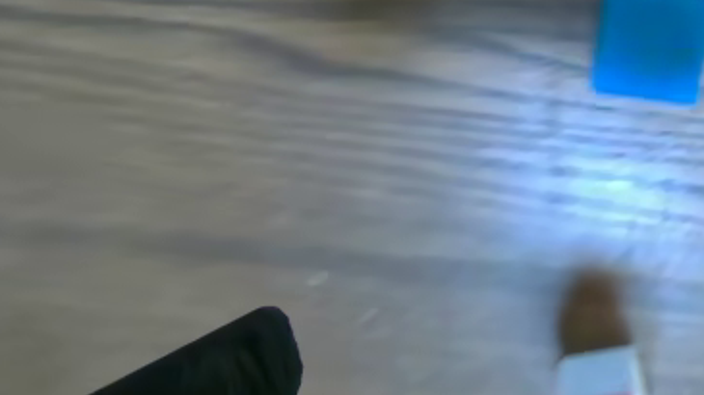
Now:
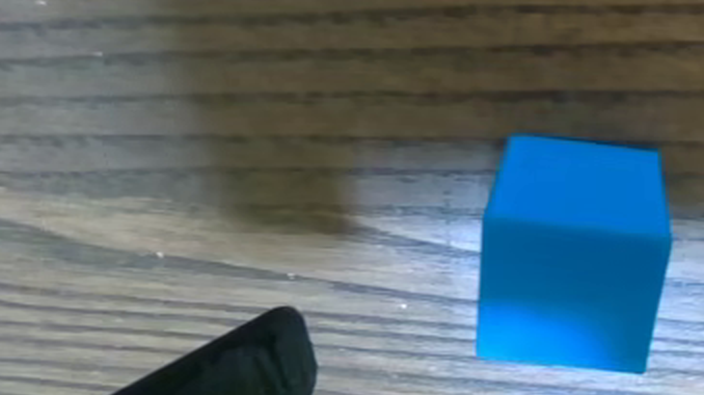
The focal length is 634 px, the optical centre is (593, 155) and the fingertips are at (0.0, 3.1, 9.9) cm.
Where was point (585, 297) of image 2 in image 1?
[660, 49]
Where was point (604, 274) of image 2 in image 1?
[672, 33]
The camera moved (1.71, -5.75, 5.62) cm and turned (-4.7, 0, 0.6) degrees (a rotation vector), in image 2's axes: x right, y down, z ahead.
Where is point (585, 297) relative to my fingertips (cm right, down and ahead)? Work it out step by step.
Same point in image 1: (660, 49)
Lens distortion: small
Corrected for the turn = (660, 49) rotated by (4.7, 0, -0.6) degrees = (660, -6)
Disparity in y = -6 − 297 = -303 px
Pixels from centre = -6 − 155 = -161 px
Depth = (focal length × move down − pixels from centre × move ahead) / disparity = (634 × (-5.75) − (-161) × 5.62) / (-303) = (-3645.5 − (-904.82)) / (-303) = -2740.68 / (-303) = 9.0 cm
Right of the camera = (x − centre x) × depth / focal length = (585 − 593) × 9.0 / 634 = -0.1 cm
Down from the camera = (y − centre y) × depth / focal length = (297 − 155) × 9.0 / 634 = 2.0 cm
Offset = (right, down, depth) − fingertips = (-0.1, 2.0, 9.0) − (0.0, 3.1, 9.9) = (-0.1, -1.1, -0.9) cm
Between the fingers? maybe
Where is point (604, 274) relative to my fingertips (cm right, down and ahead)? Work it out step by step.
Same point in image 1: (672, 33)
Lens distortion: small
Corrected for the turn = (672, 33) rotated by (4.7, 0, -0.6) degrees = (672, -23)
Disparity in y = -23 − 274 = -297 px
Pixels from centre = -23 − 155 = -178 px
Depth = (focal length × move down − pixels from centre × move ahead) / disparity = (634 × (-5.75) − (-178) × 5.62) / (-297) = (-3645.5 − (-1000.36)) / (-297) = -2645.14 / (-297) = 8.9 cm
Right of the camera = (x − centre x) × depth / focal length = (604 − 593) × 8.9 / 634 = 0.2 cm
Down from the camera = (y − centre y) × depth / focal length = (274 − 155) × 8.9 / 634 = 1.7 cm
Offset = (right, down, depth) − fingertips = (0.2, 1.7, 8.9) − (0.0, 3.1, 9.9) = (0.2, -1.4, -1.0) cm
Between the fingers? maybe
